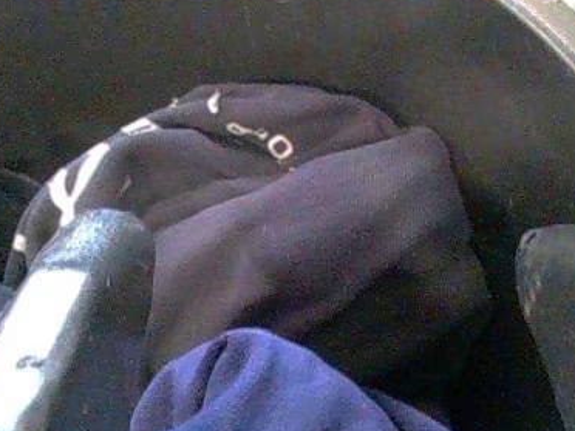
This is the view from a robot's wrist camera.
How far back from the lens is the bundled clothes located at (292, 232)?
17 centimeters.
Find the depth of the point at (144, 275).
10 centimeters.
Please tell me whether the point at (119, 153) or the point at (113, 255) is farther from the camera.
The point at (119, 153).
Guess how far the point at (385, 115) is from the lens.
19 centimeters.
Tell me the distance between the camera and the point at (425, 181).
17 centimeters.
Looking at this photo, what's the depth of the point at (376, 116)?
19 centimeters.
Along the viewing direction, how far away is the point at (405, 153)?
18 centimeters.
